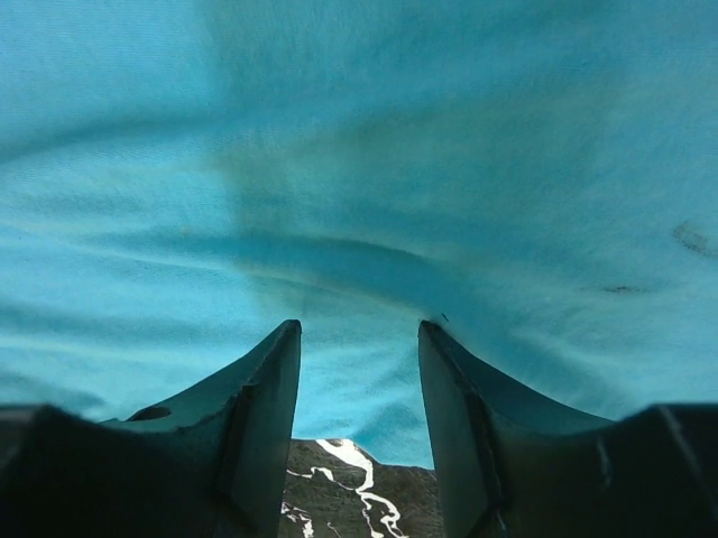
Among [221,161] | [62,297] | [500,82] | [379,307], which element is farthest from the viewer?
[62,297]

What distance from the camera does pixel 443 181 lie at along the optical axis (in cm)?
12.3

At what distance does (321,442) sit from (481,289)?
108 mm

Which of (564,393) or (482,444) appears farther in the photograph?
(564,393)

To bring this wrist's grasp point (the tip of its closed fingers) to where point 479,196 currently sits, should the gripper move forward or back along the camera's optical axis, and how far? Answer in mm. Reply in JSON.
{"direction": "back", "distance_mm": 25}

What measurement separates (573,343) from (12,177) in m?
0.196

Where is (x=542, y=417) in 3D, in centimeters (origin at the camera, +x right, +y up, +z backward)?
(2.8, -2.3, -6.9)

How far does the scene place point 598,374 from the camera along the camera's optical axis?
152mm

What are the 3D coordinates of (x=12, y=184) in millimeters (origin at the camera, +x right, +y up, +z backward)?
(-118, 30, -146)

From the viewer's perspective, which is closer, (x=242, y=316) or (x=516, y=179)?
(x=516, y=179)

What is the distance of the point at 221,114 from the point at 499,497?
114 mm

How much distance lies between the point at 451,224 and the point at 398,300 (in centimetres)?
3.3

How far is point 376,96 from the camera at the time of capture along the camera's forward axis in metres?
0.113

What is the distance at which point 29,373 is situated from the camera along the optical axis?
8.00 inches

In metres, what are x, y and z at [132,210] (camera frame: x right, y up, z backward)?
(-0.077, 0.021, -0.145)

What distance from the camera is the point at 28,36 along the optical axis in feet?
0.390

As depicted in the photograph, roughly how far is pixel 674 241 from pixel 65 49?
0.581 ft

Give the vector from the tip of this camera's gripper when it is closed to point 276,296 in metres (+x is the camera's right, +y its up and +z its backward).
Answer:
(-0.029, 0.011, -0.006)

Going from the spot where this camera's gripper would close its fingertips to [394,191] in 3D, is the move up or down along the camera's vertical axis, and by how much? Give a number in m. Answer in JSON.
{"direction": "up", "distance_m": 0.043}

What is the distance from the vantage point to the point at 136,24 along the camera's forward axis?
0.113m

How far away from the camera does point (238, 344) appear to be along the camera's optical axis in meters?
0.169

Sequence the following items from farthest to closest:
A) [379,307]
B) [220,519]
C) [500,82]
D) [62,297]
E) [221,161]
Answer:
[62,297], [379,307], [221,161], [500,82], [220,519]

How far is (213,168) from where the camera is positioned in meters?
0.132

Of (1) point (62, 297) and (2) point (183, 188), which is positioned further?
(1) point (62, 297)

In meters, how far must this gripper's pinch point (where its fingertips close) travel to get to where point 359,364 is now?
0.024

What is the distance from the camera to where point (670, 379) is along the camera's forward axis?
0.148 m

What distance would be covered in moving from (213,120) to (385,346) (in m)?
0.094
